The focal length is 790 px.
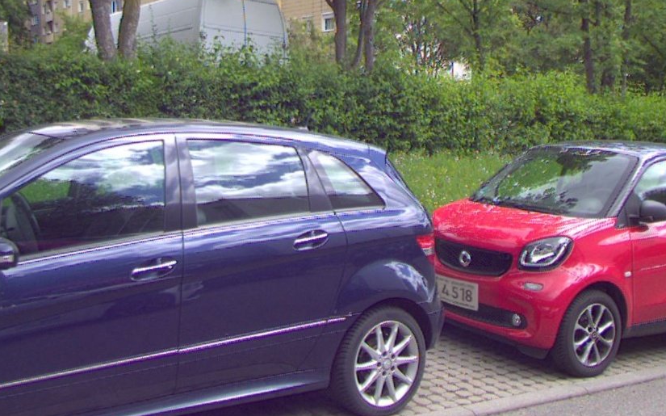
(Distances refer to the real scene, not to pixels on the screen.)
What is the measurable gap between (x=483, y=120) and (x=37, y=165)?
12.3 meters

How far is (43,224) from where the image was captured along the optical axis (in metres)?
4.84

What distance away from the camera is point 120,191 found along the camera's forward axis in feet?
15.6

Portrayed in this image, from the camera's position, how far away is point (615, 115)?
18.0 metres

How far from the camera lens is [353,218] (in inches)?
176

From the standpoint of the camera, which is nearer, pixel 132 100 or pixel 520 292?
pixel 520 292

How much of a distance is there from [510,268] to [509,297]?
19 cm

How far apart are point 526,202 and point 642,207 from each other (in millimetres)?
781

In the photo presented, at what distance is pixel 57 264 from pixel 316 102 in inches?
368

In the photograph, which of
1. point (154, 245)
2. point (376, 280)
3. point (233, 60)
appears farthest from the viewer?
point (233, 60)

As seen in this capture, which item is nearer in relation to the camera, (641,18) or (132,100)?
(132,100)

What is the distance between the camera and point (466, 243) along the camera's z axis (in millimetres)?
6014

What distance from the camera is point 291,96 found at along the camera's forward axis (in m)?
12.2

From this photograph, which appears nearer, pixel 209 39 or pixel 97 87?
pixel 97 87

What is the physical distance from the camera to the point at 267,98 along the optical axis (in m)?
11.9

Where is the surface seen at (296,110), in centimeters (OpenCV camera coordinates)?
(-58, -148, 1239)

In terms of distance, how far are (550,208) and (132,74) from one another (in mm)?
6321

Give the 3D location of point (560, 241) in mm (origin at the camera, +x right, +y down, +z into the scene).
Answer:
(1535, 215, 5616)

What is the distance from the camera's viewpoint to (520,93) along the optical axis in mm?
15931

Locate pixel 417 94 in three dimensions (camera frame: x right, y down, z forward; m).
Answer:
(1.42, -1.88, 13.72)

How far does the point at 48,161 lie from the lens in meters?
3.55

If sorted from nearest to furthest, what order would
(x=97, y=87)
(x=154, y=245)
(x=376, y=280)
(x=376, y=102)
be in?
(x=154, y=245)
(x=376, y=280)
(x=97, y=87)
(x=376, y=102)

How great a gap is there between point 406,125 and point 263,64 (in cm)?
312
